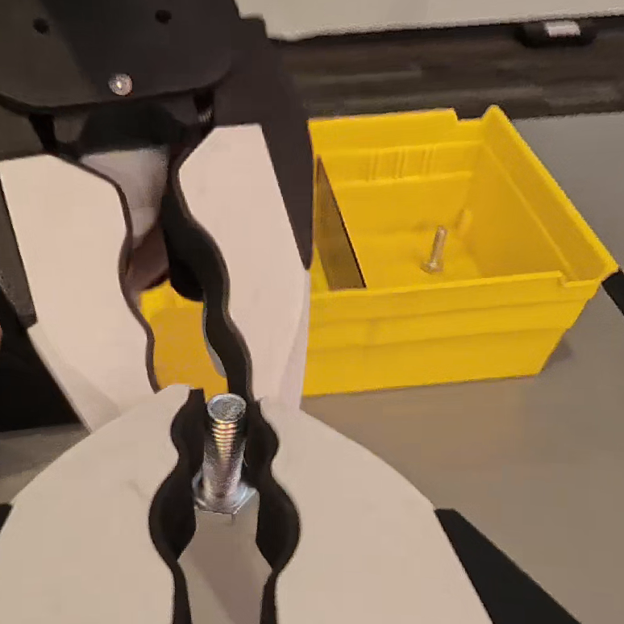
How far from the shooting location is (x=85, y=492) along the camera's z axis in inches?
3.59

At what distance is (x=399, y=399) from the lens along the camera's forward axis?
47.1 centimetres

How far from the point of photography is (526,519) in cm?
40.0

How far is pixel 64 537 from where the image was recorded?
0.268 ft

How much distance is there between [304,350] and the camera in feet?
0.553
